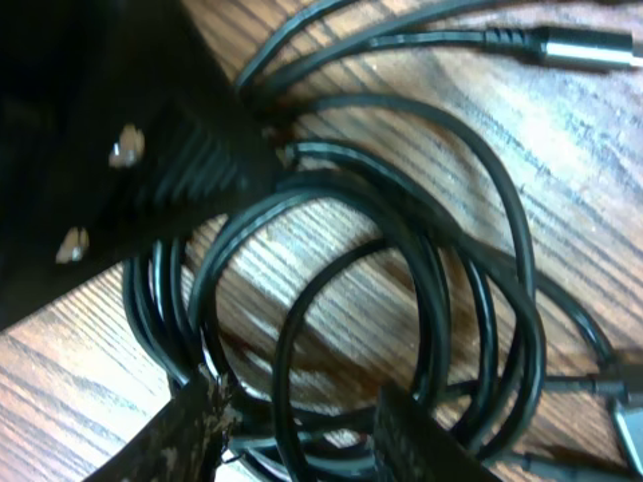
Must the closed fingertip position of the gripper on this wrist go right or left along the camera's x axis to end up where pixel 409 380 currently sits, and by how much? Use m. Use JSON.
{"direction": "right", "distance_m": 0.033}

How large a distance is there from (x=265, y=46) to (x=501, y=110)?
7.3cm

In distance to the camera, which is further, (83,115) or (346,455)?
(346,455)

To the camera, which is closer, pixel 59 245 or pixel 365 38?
pixel 59 245

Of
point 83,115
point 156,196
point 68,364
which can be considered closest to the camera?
point 83,115

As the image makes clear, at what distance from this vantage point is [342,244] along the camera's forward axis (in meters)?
0.14

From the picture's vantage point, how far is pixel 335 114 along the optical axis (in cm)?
13.5

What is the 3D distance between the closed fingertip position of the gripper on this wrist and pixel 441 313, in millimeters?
47

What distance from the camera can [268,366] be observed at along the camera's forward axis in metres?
0.15

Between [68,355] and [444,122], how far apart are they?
166mm

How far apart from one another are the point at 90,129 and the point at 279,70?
0.09 meters

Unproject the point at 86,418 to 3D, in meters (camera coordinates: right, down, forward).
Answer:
(-0.098, 0.074, 0.176)

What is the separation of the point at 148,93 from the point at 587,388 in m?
0.14

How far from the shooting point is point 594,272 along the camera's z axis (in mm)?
129

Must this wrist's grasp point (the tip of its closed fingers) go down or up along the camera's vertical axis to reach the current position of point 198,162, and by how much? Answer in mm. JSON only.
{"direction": "up", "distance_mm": 51}

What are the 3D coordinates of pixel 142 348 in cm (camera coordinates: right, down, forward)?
(-6.9, 4.2, 16.4)

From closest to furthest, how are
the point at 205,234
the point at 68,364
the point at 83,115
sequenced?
the point at 83,115 < the point at 205,234 < the point at 68,364

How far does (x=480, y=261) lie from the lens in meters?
0.12

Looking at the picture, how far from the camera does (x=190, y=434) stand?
0.219ft

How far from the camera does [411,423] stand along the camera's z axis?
0.235 ft

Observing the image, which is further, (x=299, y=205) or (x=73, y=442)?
(x=73, y=442)

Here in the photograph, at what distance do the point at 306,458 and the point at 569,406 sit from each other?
85 millimetres

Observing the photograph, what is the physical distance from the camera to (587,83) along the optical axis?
0.12m

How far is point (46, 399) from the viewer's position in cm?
17.8

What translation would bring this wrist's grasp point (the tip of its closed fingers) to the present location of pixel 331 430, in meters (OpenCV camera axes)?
(0.007, 0.028, 0.048)

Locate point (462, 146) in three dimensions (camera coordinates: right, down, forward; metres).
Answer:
(0.042, -0.028, 0.130)

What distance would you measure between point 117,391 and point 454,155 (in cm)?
15.4
